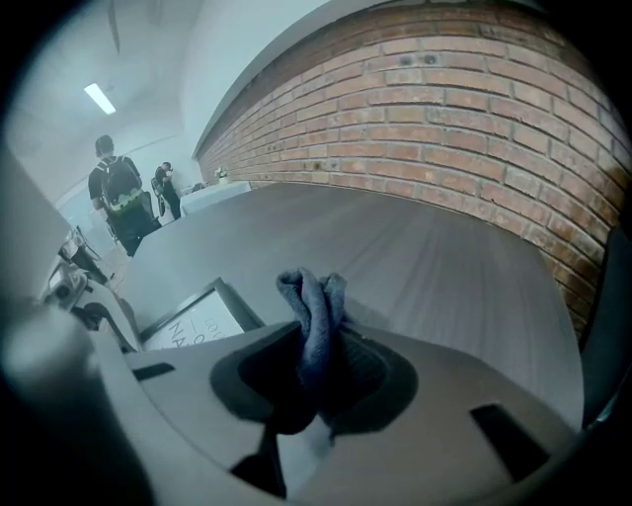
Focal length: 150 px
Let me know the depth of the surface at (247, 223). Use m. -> The surface at (247, 223) sits about 0.386 m away.
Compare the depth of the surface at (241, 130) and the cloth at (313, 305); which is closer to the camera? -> I'd say the cloth at (313, 305).
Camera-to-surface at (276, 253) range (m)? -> I'd say 0.258 m.
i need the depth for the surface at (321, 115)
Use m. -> 0.490 m from the camera.
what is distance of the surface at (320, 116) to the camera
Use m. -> Its depth is about 0.495 m.
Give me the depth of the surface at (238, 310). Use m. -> Roughly 0.159 m from the viewpoint.
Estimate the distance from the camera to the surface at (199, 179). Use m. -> Estimated at 3.006 m.
